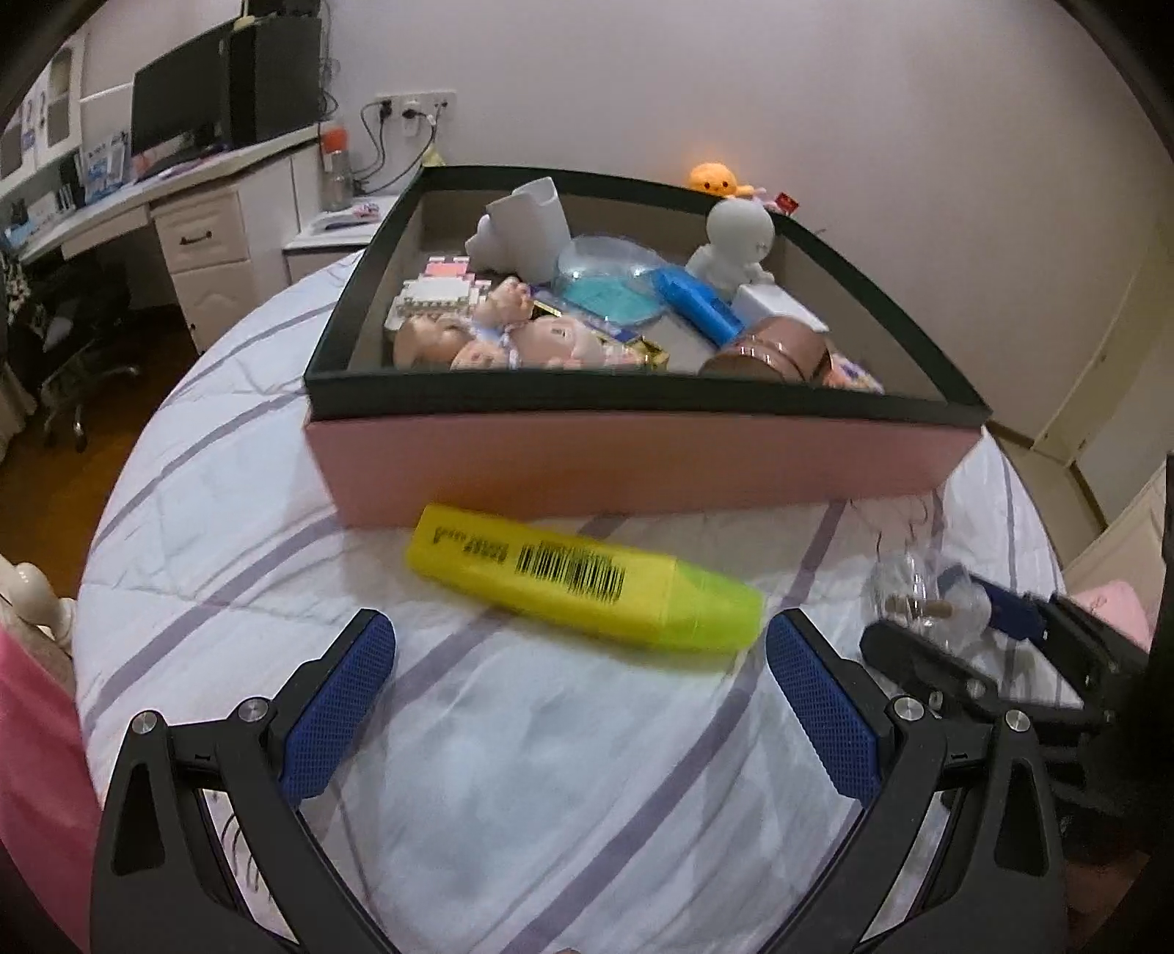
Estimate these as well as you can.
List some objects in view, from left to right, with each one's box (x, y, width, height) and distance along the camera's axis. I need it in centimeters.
1. white drawer cabinet: [285, 249, 70, 35]; 89.7 cm
2. pink box: [306, 167, 683, 359]; 10.7 cm
3. baby doll: [393, 316, 80, 54]; 10.7 cm
4. yellow highlighter: [406, 504, 357, 149]; 11.4 cm
5. baby doll: [451, 338, 58, 32]; 10.7 cm
6. baby doll: [472, 277, 61, 54]; 12.9 cm
7. baby doll: [510, 316, 95, 52]; 13.8 cm
8. clear plastic container: [553, 236, 112, 91]; 22.1 cm
9. blue tube: [650, 266, 95, 83]; 22.3 cm
10. white figurine: [686, 197, 89, 105]; 22.1 cm
11. orange plush toy: [688, 162, 68, 35]; 94.5 cm
12. brown round container: [700, 316, 130, 67]; 14.7 cm

